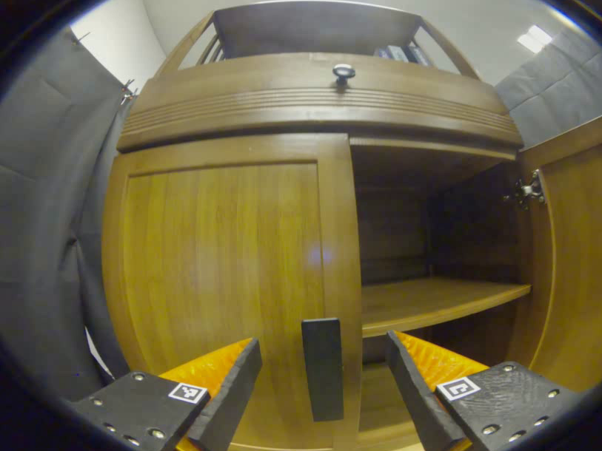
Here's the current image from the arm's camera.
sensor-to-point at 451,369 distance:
0.07 m
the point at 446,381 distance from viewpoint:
0.07 m
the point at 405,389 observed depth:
0.08 m
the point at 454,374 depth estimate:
0.07 m
